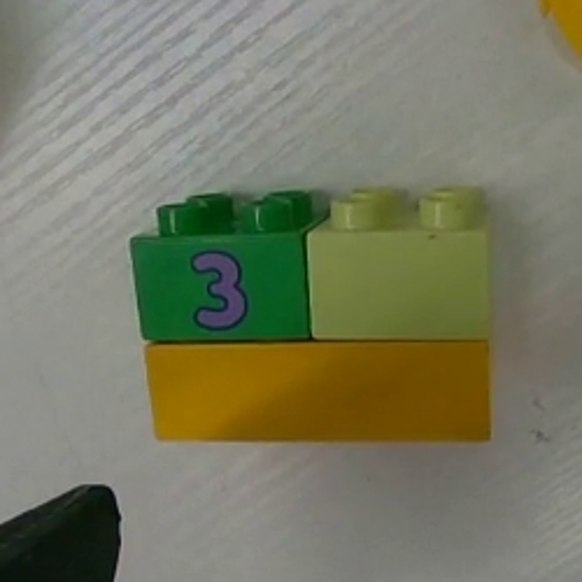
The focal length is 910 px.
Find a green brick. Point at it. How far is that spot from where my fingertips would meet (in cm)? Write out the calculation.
Where the fingertips would meet: at (364, 509), depth ≈ 14.9 cm
Green brick: at (224, 275), depth ≈ 16.0 cm
Forward = object depth - fingertip depth = 16.0 - 14.9 = 1.1 cm
Right of the fingertips ≈ -2.5 cm
Down from the fingertips ≈ -4.0 cm
Total distance = √(forward² + right² + down²) = √(1.1² + (-2.5)² + (-4.0)²) = 4.8 cm
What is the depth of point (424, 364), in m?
0.162
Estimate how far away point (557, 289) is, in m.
0.186
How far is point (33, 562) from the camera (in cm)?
11.6
